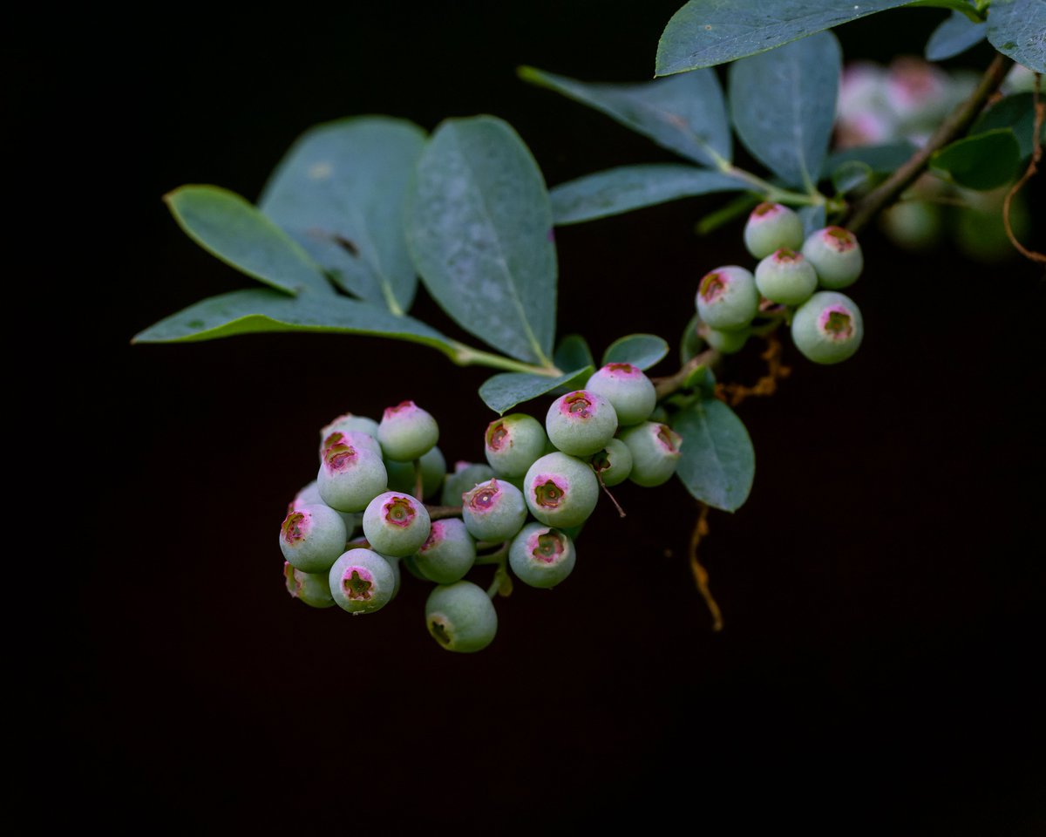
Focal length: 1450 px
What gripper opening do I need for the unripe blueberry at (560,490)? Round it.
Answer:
1 centimeter
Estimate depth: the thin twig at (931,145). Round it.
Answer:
24 centimeters
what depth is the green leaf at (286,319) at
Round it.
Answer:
23 centimeters
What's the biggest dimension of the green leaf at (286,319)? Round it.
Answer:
5 centimeters
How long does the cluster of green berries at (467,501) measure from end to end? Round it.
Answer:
6 centimeters
